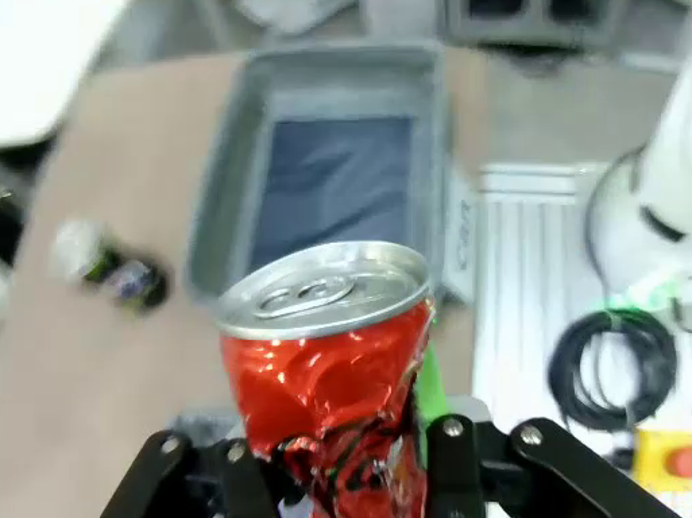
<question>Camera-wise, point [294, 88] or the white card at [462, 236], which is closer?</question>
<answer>The white card at [462, 236] is in front.</answer>
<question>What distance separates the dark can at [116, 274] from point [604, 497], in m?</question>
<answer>Just about 0.447 m.</answer>
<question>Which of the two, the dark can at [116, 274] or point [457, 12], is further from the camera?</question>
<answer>The farther one is point [457, 12].</answer>
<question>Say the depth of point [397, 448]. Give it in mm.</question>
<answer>About 111 mm from the camera.</answer>
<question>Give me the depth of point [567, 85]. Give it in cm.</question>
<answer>149.3 cm, roughly.</answer>
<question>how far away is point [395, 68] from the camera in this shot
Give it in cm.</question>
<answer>About 50.2 cm.</answer>
